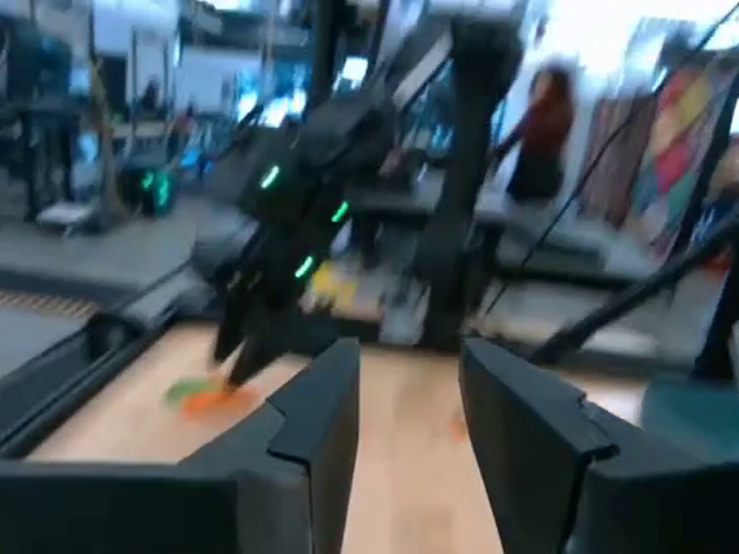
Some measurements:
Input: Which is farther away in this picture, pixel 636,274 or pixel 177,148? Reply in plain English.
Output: As for pixel 636,274 and pixel 177,148, the farther away is pixel 177,148.
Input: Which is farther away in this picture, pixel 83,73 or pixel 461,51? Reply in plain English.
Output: As for pixel 83,73 and pixel 461,51, the farther away is pixel 83,73.
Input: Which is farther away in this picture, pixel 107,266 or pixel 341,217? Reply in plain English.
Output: As for pixel 107,266 and pixel 341,217, the farther away is pixel 107,266.
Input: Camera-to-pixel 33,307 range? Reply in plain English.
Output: The camera is separated from pixel 33,307 by 2.55 metres.
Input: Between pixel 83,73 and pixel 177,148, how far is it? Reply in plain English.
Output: As the crow flies, pixel 177,148 to pixel 83,73 is 0.93 metres.
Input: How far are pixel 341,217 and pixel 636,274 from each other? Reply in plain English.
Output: The vector from pixel 341,217 to pixel 636,274 has a length of 0.71 metres.
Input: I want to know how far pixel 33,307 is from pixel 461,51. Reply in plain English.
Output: The Euclidean distance from pixel 33,307 to pixel 461,51 measures 2.76 metres.
